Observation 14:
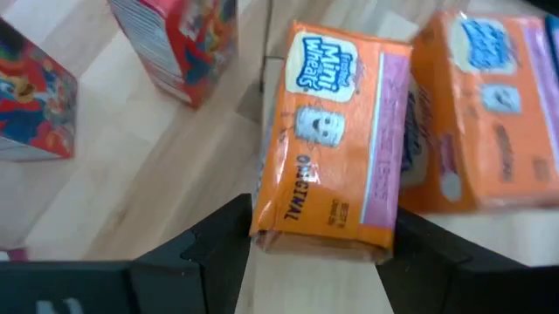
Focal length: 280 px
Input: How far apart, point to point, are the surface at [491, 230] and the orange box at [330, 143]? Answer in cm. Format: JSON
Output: {"answer_cm": 26}
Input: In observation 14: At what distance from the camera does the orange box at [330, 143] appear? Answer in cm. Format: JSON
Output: {"answer_cm": 8}
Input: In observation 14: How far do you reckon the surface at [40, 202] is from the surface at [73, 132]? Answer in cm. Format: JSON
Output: {"answer_cm": 6}
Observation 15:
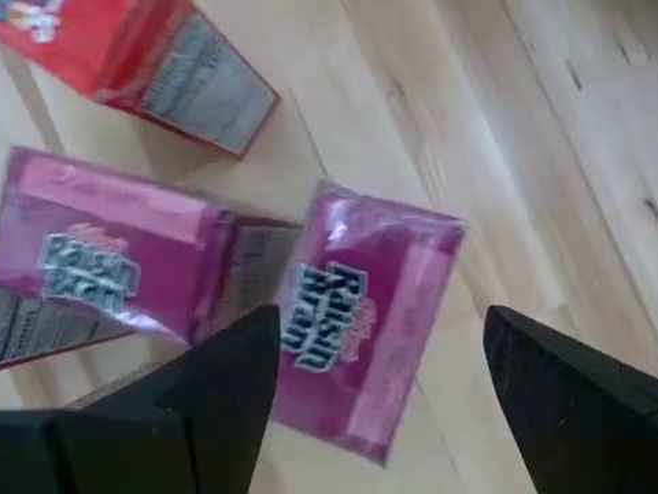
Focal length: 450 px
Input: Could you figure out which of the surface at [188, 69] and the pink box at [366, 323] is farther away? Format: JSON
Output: {"answer": "surface at [188, 69]"}
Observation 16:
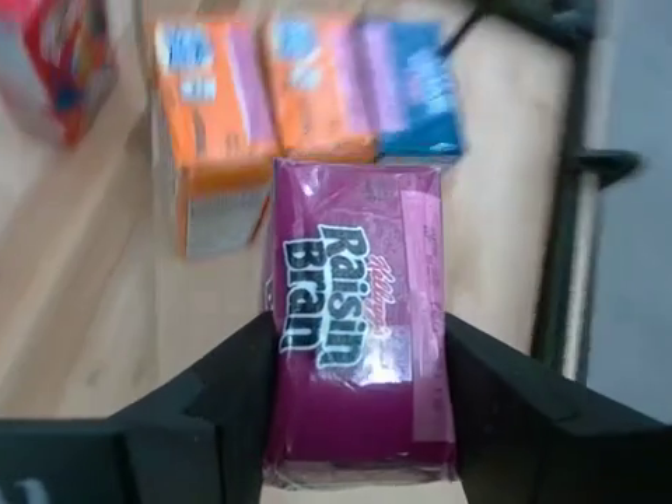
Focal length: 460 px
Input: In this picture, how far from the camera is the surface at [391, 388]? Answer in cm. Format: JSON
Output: {"answer_cm": 9}
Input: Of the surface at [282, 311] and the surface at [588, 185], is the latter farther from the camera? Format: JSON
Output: {"answer": true}
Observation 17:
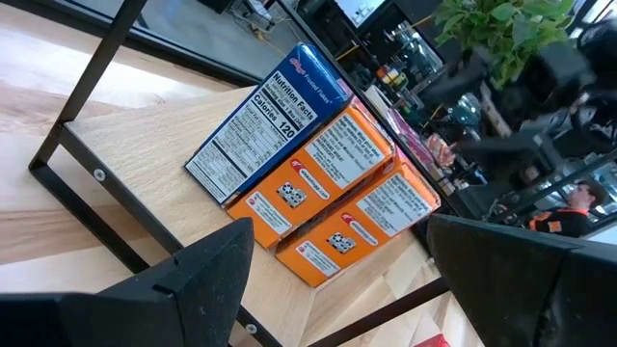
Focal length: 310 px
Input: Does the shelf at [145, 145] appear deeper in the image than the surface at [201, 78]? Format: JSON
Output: {"answer": false}
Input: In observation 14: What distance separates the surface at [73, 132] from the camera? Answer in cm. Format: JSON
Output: {"answer_cm": 23}
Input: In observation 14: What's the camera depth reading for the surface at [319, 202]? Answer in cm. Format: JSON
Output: {"answer_cm": 8}
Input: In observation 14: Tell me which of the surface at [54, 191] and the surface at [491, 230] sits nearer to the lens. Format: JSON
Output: {"answer": "surface at [54, 191]"}
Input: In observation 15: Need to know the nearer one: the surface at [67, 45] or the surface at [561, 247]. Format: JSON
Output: {"answer": "surface at [67, 45]"}
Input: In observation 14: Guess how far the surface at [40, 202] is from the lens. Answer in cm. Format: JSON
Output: {"answer_cm": 22}
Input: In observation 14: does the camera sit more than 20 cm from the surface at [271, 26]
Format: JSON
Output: {"answer": true}
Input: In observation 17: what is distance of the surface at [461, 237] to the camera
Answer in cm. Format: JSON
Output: {"answer_cm": 8}
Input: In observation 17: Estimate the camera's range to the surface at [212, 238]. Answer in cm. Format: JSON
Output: {"answer_cm": 9}
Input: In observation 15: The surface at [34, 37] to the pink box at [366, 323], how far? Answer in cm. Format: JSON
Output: {"answer_cm": 12}
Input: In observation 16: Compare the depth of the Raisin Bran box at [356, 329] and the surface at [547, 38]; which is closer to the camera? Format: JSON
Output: {"answer": "Raisin Bran box at [356, 329]"}
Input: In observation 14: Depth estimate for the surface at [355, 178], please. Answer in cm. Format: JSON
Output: {"answer_cm": 8}
